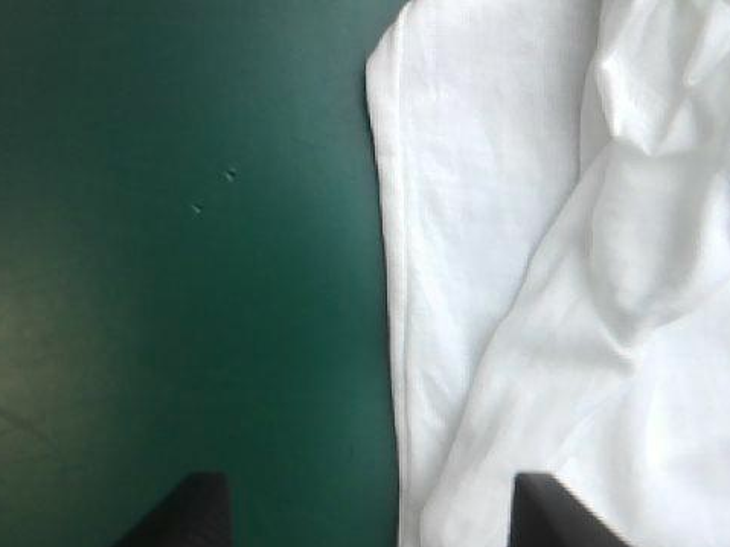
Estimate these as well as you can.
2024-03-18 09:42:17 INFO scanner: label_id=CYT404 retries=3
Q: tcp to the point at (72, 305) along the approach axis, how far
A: 107mm
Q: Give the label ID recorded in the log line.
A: The label ID is CYT404.
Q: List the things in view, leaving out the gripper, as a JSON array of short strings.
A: ["white cloth", "dark green surface"]
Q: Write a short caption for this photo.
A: Crumpled fabric on a smooth flat surface
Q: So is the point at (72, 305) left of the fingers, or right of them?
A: Left
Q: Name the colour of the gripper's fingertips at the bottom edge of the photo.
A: Black or dark grey
